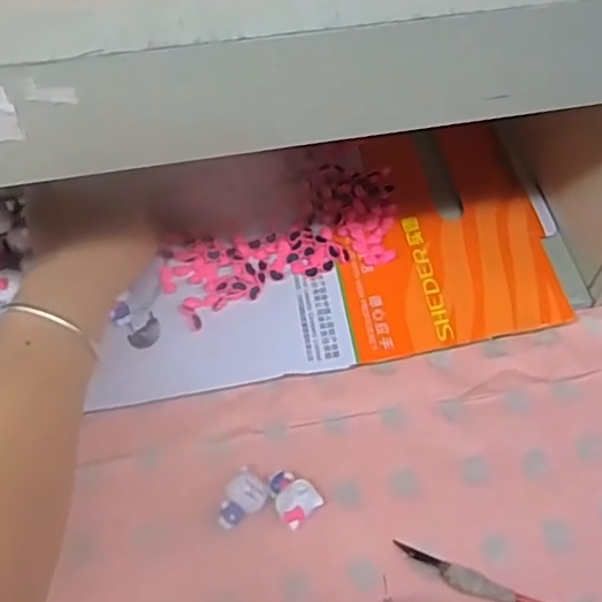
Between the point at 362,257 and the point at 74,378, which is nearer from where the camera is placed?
the point at 74,378

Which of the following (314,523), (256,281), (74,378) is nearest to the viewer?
(74,378)

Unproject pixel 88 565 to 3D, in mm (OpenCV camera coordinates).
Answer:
(-120, 148, 413)

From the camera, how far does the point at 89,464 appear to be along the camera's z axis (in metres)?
0.438

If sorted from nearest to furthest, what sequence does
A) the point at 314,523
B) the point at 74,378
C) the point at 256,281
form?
the point at 74,378 → the point at 314,523 → the point at 256,281

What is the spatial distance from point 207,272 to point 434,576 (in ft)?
0.814

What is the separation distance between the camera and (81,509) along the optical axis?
1.400 feet

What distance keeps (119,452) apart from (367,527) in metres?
0.160

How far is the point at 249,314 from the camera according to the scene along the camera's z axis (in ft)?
1.578

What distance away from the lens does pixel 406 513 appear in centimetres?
42.3

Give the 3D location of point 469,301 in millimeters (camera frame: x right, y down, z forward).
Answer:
(122, -1, 481)

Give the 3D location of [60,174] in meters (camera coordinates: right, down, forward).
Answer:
(-0.099, -0.053, 0.279)

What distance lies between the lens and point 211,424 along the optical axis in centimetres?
45.3

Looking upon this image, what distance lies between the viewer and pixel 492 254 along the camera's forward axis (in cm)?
50.2

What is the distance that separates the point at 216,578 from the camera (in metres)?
0.413

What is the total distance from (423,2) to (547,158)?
302 millimetres

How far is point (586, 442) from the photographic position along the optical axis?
1.464 feet

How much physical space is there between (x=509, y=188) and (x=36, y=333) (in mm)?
364

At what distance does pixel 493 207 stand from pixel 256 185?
18.9 centimetres

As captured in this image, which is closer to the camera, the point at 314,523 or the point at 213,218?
the point at 314,523

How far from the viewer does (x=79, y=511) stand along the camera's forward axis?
1.399 ft

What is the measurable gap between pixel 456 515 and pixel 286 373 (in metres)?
0.138

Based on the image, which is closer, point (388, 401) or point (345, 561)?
point (345, 561)
